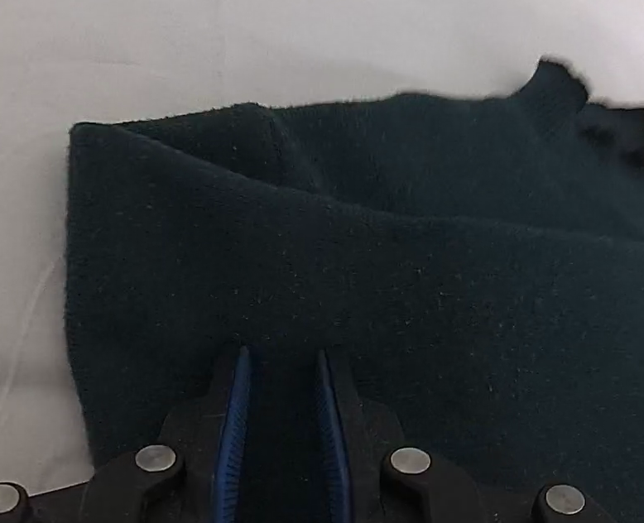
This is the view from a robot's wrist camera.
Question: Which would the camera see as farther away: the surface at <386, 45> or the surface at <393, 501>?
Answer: I think the surface at <386, 45>.

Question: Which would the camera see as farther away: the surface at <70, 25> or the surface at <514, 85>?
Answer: I think the surface at <514, 85>.

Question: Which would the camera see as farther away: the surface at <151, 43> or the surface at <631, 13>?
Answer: I think the surface at <631, 13>.

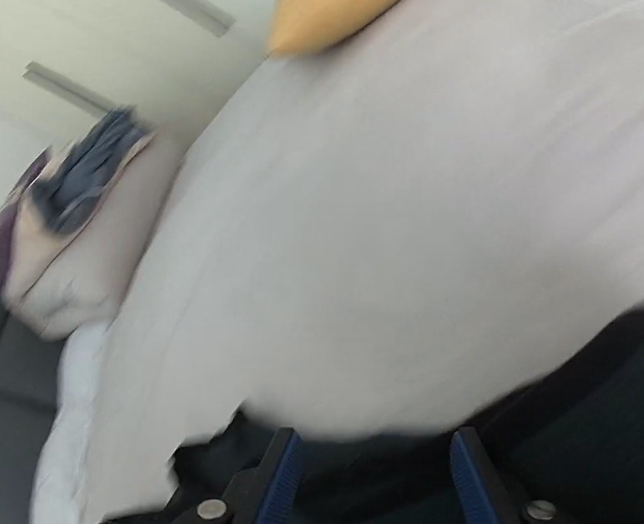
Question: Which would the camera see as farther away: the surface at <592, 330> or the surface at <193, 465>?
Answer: I think the surface at <193, 465>.

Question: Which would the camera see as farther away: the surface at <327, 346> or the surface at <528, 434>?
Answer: I think the surface at <327, 346>.

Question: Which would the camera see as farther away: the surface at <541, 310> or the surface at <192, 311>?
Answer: I think the surface at <192, 311>.

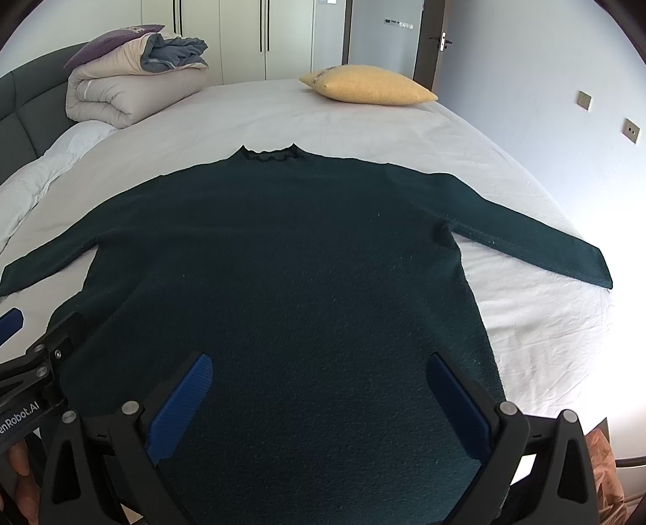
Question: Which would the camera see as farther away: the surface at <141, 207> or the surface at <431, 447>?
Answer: I think the surface at <141, 207>.

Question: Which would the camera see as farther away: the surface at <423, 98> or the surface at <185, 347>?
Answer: I think the surface at <423, 98>.

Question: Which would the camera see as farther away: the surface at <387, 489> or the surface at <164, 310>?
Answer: I think the surface at <164, 310>.

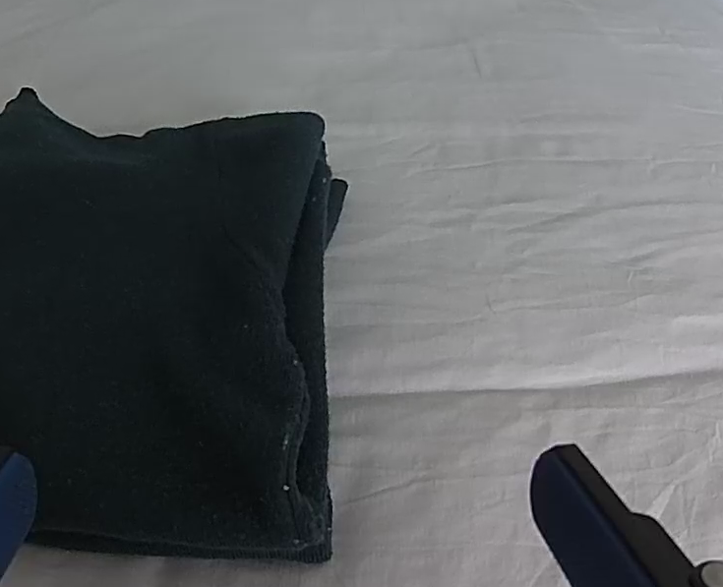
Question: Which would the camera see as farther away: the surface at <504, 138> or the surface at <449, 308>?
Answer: I think the surface at <504, 138>.

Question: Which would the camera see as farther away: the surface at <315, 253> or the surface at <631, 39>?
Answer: I think the surface at <631, 39>.

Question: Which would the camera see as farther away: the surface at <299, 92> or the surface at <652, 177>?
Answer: I think the surface at <299, 92>.

